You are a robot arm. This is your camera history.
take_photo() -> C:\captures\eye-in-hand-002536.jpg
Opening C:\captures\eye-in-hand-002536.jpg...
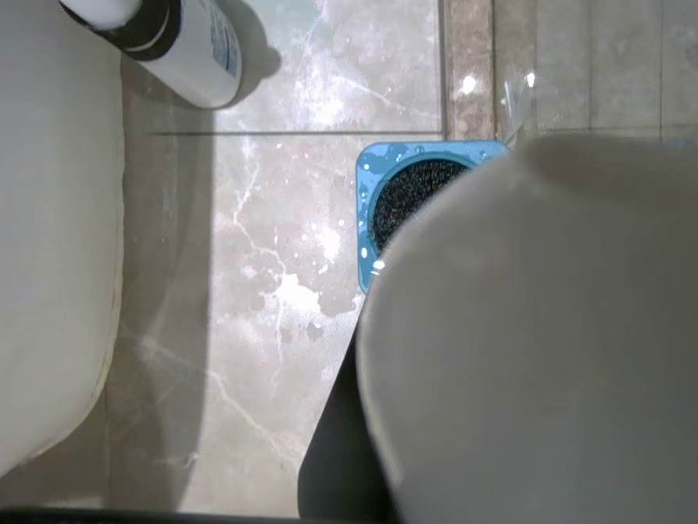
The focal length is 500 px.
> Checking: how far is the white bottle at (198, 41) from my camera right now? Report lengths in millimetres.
390 mm
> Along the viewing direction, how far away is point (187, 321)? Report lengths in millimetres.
508 mm
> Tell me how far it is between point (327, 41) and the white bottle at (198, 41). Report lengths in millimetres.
142 mm
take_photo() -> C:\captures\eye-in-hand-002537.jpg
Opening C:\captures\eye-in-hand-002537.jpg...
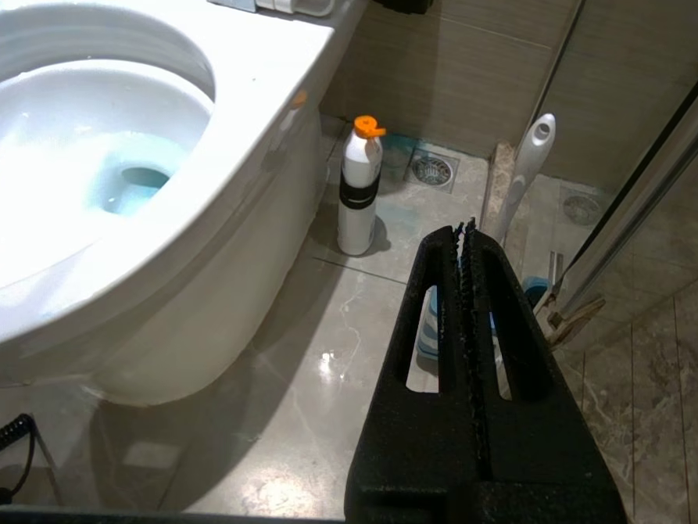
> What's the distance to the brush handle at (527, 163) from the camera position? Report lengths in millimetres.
475 mm
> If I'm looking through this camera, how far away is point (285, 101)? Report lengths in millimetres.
507 mm
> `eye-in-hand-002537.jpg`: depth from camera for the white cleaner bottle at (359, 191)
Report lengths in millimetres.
757 mm
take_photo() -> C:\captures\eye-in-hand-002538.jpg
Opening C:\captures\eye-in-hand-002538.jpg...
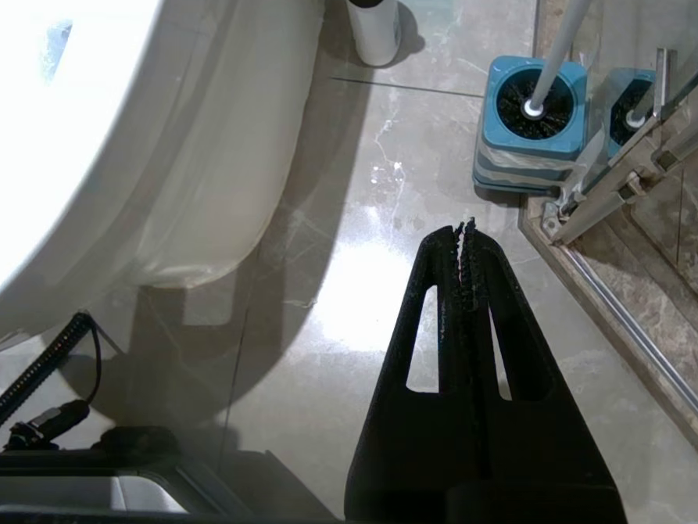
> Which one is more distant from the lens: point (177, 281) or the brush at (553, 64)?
Point (177, 281)
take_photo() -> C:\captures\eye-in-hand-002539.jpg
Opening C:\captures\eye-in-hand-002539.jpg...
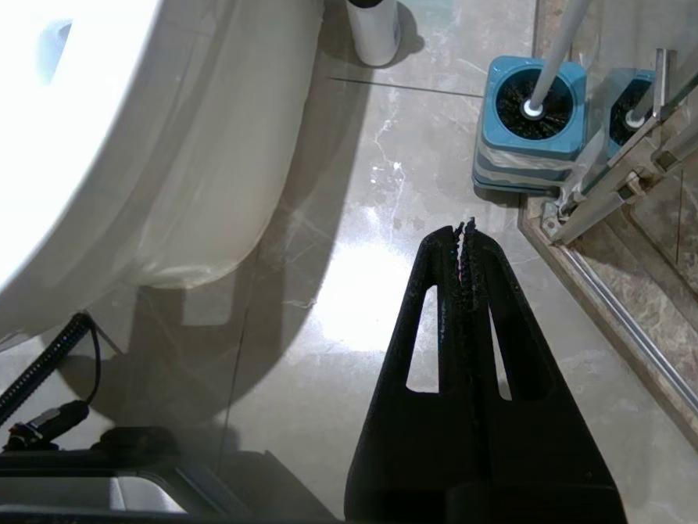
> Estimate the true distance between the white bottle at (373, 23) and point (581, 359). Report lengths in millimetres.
485 mm
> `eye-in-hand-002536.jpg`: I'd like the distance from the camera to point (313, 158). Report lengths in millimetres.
492 mm
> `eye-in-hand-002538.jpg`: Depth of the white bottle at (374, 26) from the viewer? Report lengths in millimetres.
617 mm
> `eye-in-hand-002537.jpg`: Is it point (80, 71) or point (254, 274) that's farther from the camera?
Point (254, 274)
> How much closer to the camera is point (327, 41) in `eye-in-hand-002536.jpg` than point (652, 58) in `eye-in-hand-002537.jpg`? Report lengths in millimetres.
265 mm
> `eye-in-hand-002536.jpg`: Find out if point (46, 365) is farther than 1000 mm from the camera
Nope
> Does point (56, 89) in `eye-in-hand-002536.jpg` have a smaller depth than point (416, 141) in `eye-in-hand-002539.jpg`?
Yep
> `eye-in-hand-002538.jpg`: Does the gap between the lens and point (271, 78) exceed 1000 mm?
Nope
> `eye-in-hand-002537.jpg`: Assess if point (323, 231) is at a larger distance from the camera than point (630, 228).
Yep
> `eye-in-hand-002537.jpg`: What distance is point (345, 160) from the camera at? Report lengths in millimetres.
735 mm
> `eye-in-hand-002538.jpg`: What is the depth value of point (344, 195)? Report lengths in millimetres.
681 mm
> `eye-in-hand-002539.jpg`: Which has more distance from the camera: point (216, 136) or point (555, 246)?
Point (555, 246)
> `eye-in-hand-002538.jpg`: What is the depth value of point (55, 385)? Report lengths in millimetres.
702 mm
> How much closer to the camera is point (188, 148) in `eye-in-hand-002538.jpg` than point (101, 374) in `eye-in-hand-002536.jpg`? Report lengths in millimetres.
95 mm
